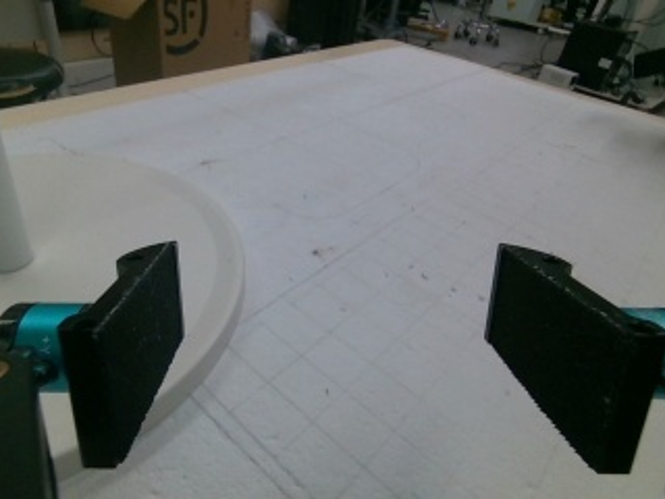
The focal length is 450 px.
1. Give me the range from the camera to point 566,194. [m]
0.357 meters
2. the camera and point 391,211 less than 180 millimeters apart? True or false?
False
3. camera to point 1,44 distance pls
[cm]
152.4 centimeters
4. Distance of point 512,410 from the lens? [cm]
18.7 centimeters
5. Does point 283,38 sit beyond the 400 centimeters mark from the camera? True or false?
False
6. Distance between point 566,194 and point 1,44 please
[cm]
193.9 centimeters
